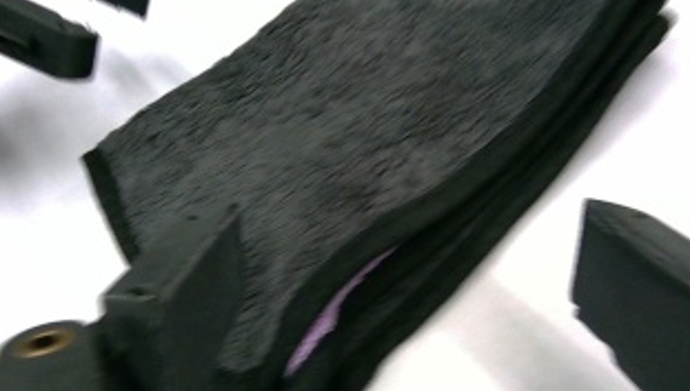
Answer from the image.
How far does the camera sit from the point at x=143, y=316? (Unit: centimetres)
6.4
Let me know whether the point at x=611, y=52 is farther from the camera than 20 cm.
no
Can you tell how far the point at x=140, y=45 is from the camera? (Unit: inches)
11.7
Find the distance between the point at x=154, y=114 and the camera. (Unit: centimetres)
21.6
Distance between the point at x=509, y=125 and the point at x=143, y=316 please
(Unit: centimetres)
12.2
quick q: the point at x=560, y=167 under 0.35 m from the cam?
yes
